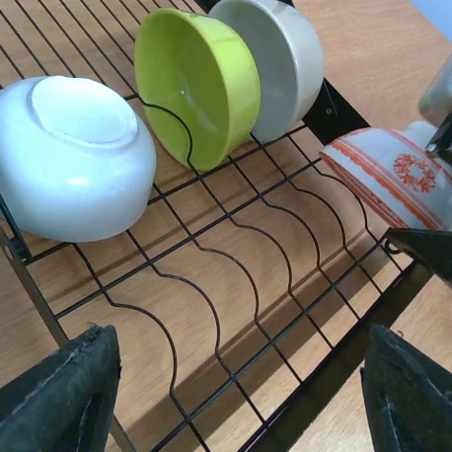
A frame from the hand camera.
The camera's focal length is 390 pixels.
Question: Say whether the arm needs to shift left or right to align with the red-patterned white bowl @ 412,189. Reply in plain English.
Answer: Right.

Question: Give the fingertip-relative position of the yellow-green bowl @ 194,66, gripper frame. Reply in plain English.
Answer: It's 3.7 cm to the left, 4.3 cm up and 25.1 cm forward.

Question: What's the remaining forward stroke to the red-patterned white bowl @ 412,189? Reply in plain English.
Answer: Close to 13.3 cm.

